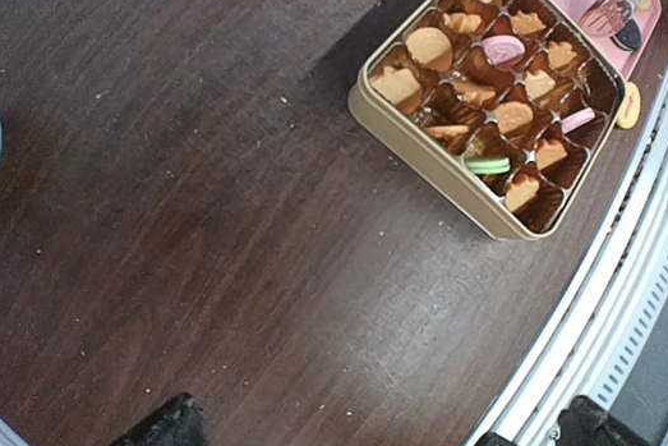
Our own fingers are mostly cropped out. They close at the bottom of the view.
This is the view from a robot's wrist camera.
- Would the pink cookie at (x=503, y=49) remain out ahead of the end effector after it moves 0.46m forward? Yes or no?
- No.
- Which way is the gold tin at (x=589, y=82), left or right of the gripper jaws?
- The gold tin at (x=589, y=82) lies to the gripper's right.
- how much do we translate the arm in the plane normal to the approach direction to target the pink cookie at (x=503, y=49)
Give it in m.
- The horizontal and vertical correction to target the pink cookie at (x=503, y=49) is 0.096m right and 0.067m up.
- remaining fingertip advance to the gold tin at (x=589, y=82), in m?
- Projected onto the approach axis, the distance from the fingertips to the gold tin at (x=589, y=82) comes to 0.288m.
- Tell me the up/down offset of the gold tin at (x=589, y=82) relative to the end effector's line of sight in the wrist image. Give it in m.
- The up/down offset of the gold tin at (x=589, y=82) from the tool axis, in the gripper's own frame, is 0.045m up.
